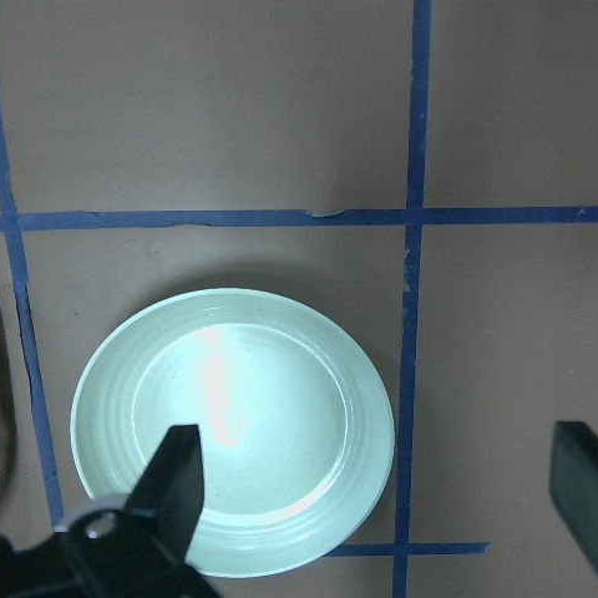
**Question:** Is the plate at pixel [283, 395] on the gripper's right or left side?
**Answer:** left

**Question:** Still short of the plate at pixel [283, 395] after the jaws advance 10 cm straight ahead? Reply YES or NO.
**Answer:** YES

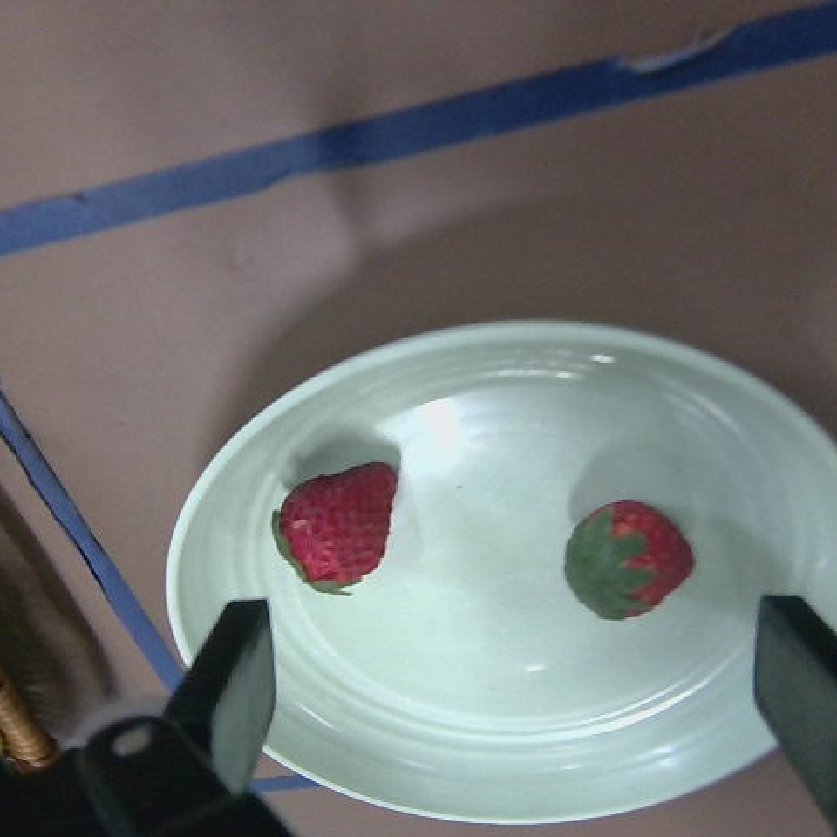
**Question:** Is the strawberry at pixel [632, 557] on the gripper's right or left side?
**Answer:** right

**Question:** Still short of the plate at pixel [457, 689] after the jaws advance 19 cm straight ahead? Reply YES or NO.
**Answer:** NO

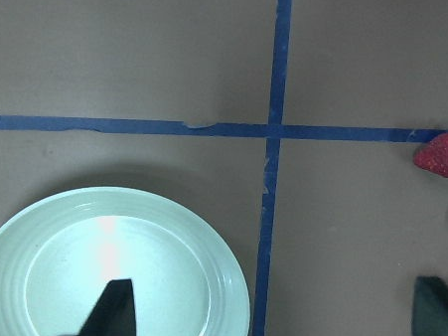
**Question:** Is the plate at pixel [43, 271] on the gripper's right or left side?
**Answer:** left

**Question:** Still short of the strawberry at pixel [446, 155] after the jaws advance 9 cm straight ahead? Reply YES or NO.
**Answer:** YES

